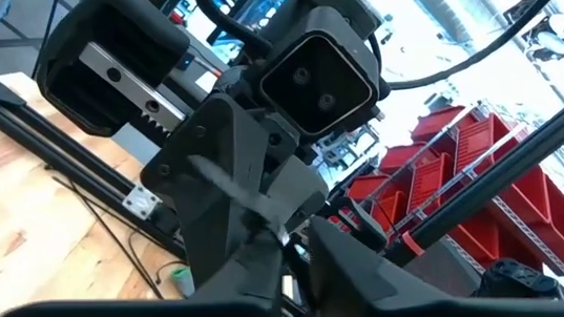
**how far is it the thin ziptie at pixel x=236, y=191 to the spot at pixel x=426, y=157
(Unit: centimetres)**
227.8 cm.

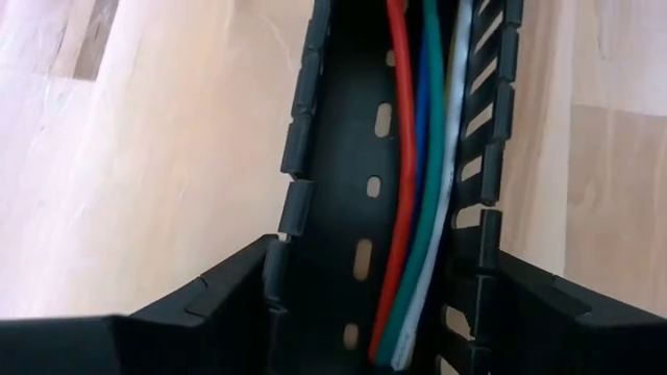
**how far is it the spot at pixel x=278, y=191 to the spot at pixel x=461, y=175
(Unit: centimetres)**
6.0 cm.

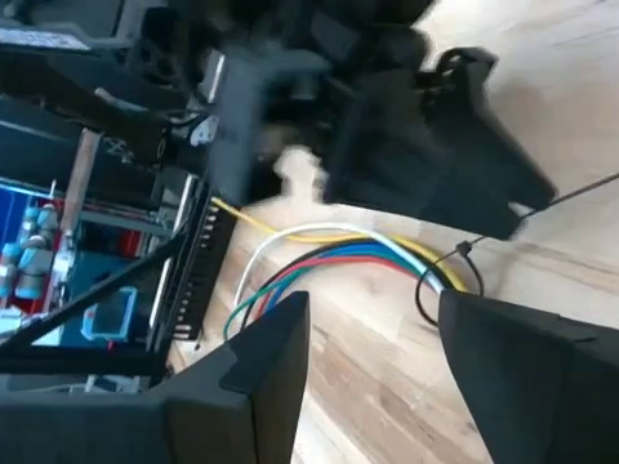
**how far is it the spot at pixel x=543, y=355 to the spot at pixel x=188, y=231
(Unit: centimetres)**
68.9 cm.

